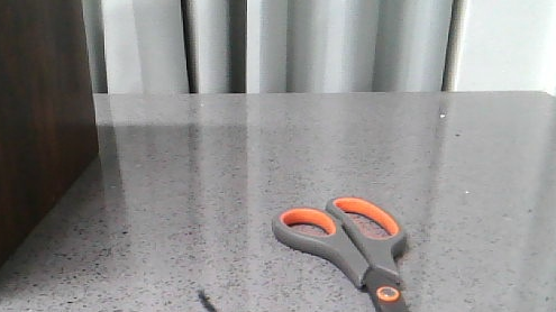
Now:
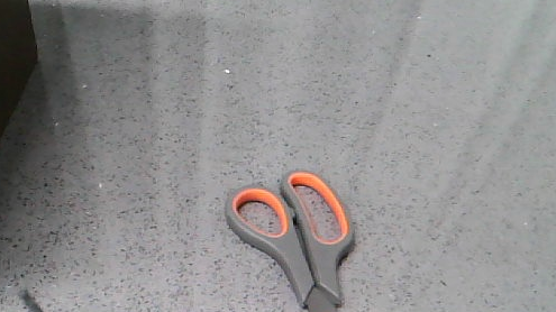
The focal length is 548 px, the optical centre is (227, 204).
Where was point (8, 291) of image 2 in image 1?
[60, 287]
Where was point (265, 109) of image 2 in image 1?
[305, 170]
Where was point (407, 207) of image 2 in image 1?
[459, 222]
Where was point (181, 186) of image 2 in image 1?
[228, 218]
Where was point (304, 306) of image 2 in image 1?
[362, 287]
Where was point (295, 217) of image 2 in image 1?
[344, 225]
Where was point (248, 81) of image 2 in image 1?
[288, 156]
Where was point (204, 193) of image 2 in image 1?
[252, 221]
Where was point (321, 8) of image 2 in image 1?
[350, 116]
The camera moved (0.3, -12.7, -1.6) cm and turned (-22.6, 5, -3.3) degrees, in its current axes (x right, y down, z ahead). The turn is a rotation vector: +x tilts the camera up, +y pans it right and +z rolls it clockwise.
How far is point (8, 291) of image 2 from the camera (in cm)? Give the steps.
Same point in image 1: (60, 287)
Lens distortion: small
With the camera's turn undone = (60, 287) rotated by (22.6, -5, 3.3) degrees = (3, 55)
Disparity in y = 55 - 291 = -236 px
Pixels from centre = 55 - 204 = -149 px
Depth = (focal length * move down - pixels from centre * move ahead) / disparity = (548 * (-12.7) - (-149) * (-1.6)) / (-236) = (-6959.6 - 238.4) / (-236) = -7198 / (-236) = 30.5 cm
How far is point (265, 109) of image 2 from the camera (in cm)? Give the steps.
Same point in image 1: (305, 170)
Lens distortion: small
With the camera's turn undone = (305, 170) rotated by (22.6, -5, 3.3) degrees = (271, -60)
Disparity in y = -60 - 109 = -169 px
Pixels from centre = -60 - 204 = -264 px
Depth = (focal length * move down - pixels from centre * move ahead) / disparity = (548 * (-12.7) - (-264) * (-1.6)) / (-169) = (-6959.6 - 422.4) / (-169) = -7382 / (-169) = 43.7 cm
